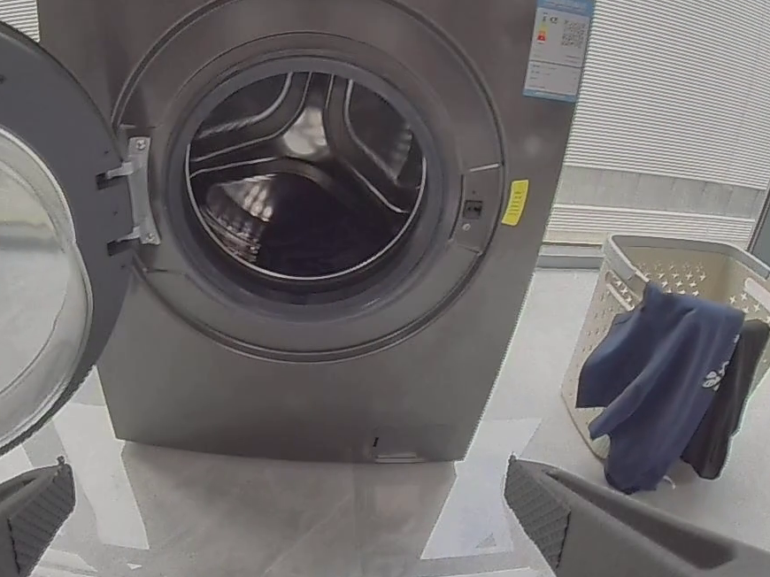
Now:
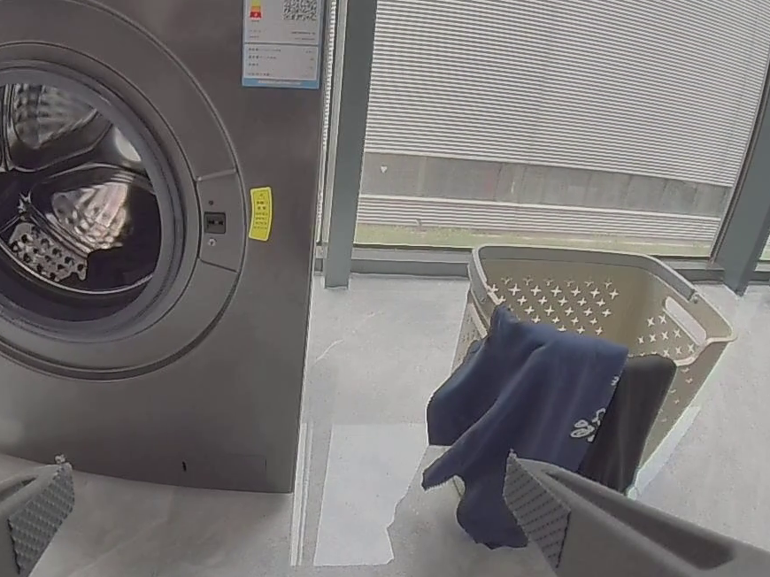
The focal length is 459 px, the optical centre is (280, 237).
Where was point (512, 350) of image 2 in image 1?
[666, 316]
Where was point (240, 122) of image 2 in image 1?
[513, 123]
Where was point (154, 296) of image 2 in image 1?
[399, 278]
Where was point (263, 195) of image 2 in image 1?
[521, 186]
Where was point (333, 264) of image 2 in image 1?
hidden
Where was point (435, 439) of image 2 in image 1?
[585, 402]
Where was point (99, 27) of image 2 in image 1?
[405, 29]
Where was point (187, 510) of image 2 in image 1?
[369, 485]
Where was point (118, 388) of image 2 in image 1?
[335, 369]
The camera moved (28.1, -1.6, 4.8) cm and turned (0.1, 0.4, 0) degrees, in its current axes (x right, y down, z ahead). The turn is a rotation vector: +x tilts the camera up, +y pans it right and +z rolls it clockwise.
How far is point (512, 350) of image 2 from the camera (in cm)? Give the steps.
In image 1: (666, 316)
Lens distortion: too large to triangulate
Estimated depth ≈ 49.5 cm
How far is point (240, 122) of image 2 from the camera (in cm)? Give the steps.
In image 1: (513, 123)
Lens distortion: too large to triangulate
Estimated depth ≈ 40.3 cm
